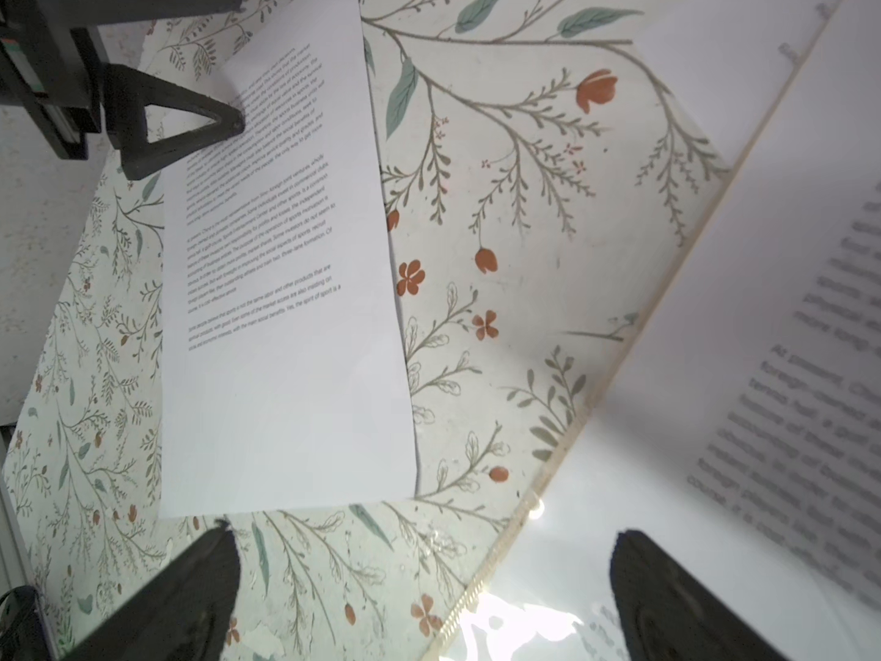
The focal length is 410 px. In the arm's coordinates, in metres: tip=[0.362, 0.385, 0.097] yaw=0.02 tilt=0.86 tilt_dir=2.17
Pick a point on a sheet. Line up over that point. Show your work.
Sheet: pixel (285, 426)
Going straight down, the gripper lands at: (524, 502)
Error right in the image ≈ -0.134 m
Error up in the image ≈ 0.025 m
Image right, in the arm's axes = (cos(yaw), sin(yaw)) = (cos(0.02), sin(0.02)) = (1.000, 0.020)
Image up, in the arm's axes = (-sin(yaw), cos(yaw)) = (-0.020, 1.000)
Move = error right × image right + error up × image up = -0.134 × (1.000, 0.020) + 0.025 × (-0.020, 1.000) = (-0.135, 0.022) m
New position = tip + move = (0.362, 0.385) + (-0.135, 0.022) = (0.227, 0.407) m
Distance to move = √((-0.135)² + 0.022²) = 0.137 m
Lined up before the move (within 0.02 m)? 0.137 ≥ 0.02, so no
